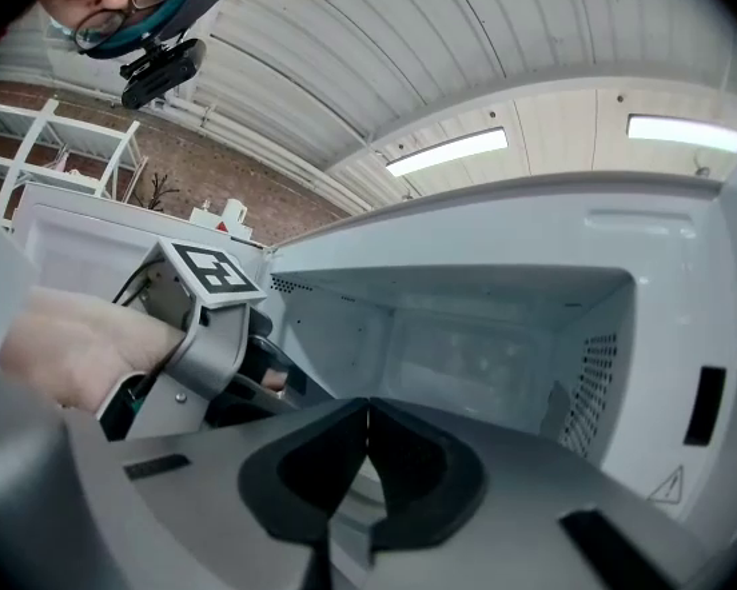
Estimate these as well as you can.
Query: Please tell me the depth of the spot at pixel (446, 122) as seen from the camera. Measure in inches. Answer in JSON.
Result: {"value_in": 51}
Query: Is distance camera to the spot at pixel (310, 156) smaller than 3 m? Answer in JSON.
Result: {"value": true}
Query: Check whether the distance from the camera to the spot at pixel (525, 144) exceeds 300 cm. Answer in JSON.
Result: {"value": false}
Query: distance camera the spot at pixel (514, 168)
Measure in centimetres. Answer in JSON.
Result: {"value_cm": 152}
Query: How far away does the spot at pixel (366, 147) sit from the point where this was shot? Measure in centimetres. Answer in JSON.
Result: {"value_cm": 159}
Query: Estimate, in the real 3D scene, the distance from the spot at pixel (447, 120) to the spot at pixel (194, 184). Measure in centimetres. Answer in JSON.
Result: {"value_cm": 230}
